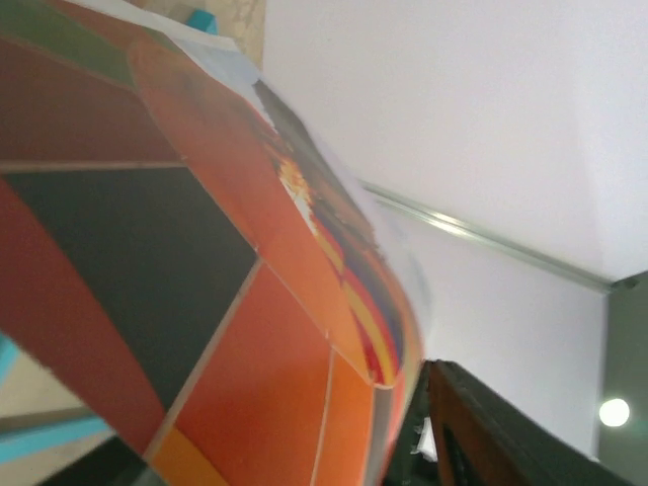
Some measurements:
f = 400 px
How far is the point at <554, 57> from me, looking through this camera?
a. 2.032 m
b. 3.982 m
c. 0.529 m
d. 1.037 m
c.
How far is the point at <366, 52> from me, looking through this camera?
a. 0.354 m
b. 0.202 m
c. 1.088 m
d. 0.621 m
d.
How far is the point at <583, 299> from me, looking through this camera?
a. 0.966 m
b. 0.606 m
a.
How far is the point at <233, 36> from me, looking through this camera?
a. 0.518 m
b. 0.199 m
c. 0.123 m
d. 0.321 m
a.
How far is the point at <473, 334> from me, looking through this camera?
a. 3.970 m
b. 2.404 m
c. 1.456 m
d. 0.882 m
d.
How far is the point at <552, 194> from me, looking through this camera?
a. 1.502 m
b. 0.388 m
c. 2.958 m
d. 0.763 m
d.
